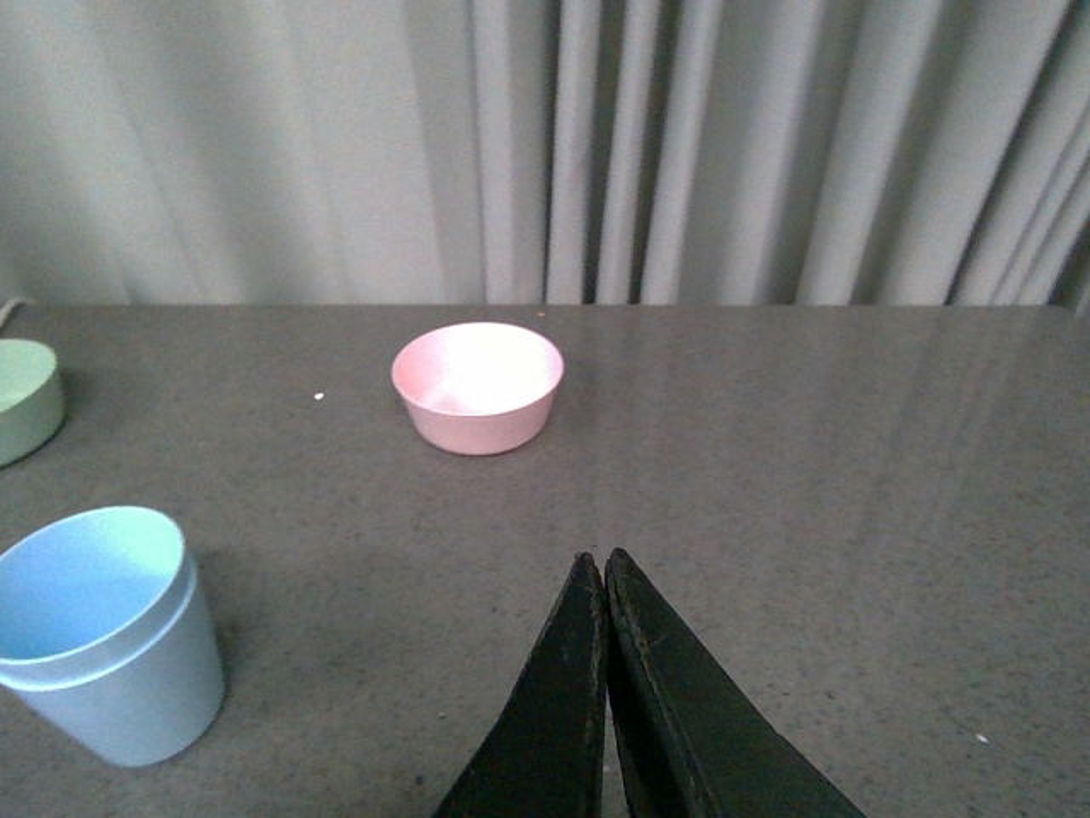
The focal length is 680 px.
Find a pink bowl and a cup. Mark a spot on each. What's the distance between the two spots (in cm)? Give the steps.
Pink bowl: at (474, 384), depth ~ 52.9 cm
Cup: at (108, 638), depth ~ 24.3 cm
Offset across the image ~ 14.8 cm
Depth offset = 52.9 - 24.3 = 28.6 cm
Distance = sqrt(offset across the image**2 + depth offset**2) = sqrt(14.8**2 + 28.6**2) = 32.2 cm
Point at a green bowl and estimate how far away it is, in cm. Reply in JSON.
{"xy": [31, 401], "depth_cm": 46.0}
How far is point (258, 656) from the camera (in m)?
0.34
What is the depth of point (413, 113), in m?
0.54
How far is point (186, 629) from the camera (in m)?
0.27
